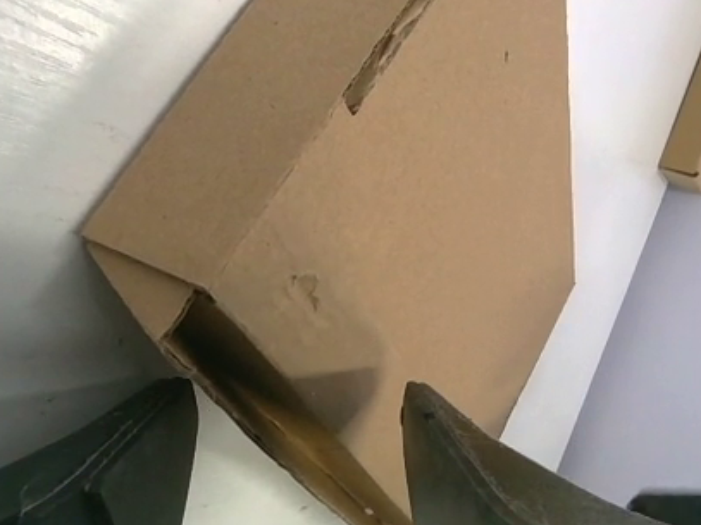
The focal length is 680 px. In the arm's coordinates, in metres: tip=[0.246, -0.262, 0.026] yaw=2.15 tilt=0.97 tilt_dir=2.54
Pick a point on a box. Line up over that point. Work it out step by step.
Box: at (428, 209)
Where the gripper would land: (293, 389)
Gap right in the picture ≈ 0.036 m
Gap up in the picture ≈ 0.033 m
Picture right, in the arm's axes = (cos(yaw), sin(yaw)) = (cos(2.15), sin(2.15)) = (-0.547, 0.837)
Picture up, in the arm's axes = (-sin(yaw), cos(yaw)) = (-0.837, -0.547)
Move = gap right × picture right + gap up × picture up = 0.036 × (-0.547, 0.837) + 0.033 × (-0.837, -0.547) = (-0.047, 0.012) m
Target = tip + move = (0.246, -0.262) + (-0.047, 0.012) = (0.199, -0.250) m
Distance to move = √((-0.047)² + 0.012²) = 0.049 m
Lined up before the move (within 0.02 m)? 0.049 ≥ 0.02, so no
